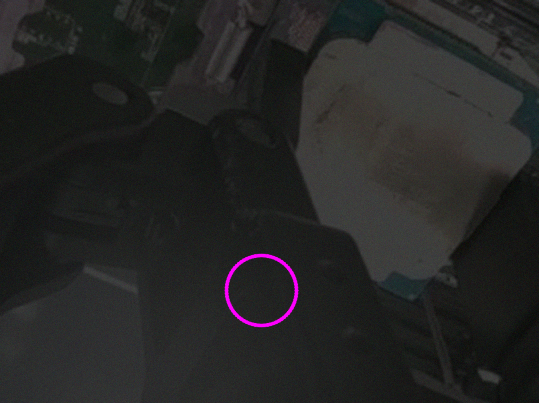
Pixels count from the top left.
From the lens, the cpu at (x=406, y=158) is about 5.5 inches away.
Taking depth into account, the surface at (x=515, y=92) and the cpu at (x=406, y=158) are 0.9 inches apart.
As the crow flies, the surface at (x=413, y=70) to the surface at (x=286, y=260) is 2.4 inches.
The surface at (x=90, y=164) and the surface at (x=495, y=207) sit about 3.1 inches from each other.
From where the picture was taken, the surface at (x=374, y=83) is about 5.3 inches away.
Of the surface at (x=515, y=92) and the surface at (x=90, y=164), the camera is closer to the surface at (x=90, y=164).
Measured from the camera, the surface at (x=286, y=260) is 3.4 inches away.
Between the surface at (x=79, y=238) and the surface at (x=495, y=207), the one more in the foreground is the surface at (x=79, y=238).
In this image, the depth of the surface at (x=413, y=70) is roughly 5.3 inches.
